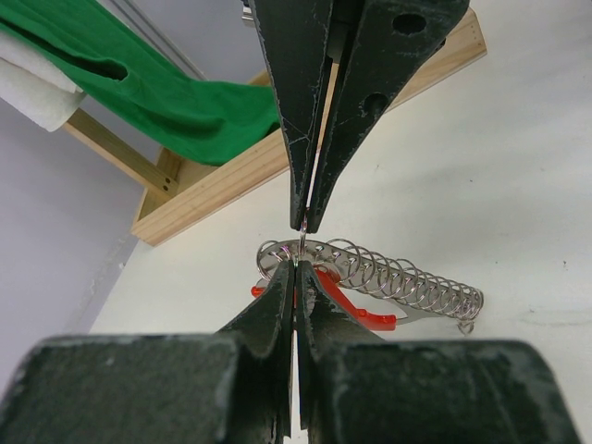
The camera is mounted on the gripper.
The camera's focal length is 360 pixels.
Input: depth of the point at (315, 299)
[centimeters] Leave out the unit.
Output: 10
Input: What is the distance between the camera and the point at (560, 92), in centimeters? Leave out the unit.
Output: 31
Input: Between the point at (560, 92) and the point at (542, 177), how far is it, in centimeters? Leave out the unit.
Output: 9
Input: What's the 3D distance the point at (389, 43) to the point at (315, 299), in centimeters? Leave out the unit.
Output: 7
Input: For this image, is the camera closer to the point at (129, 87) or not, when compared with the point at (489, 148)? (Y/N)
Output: N
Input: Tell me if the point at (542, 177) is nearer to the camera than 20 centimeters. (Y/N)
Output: N
